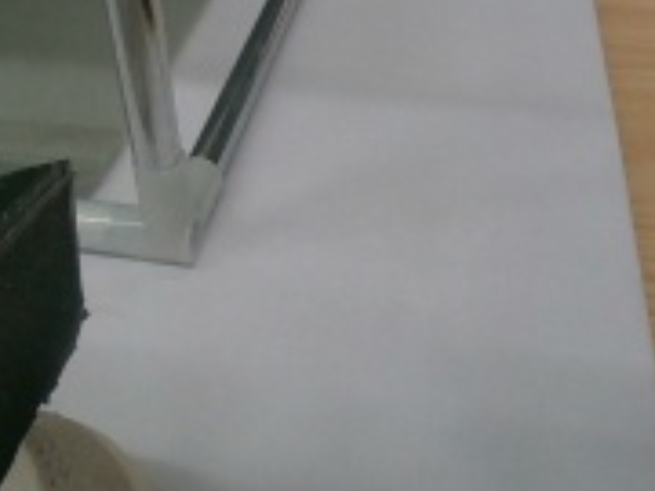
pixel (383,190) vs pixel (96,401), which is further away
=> pixel (383,190)
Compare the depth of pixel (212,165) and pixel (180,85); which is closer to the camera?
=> pixel (212,165)
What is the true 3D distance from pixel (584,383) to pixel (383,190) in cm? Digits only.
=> 6.8
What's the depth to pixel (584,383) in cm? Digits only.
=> 15.8
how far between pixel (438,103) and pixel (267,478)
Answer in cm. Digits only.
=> 12.7
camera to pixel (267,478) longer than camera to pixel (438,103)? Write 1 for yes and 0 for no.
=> 0
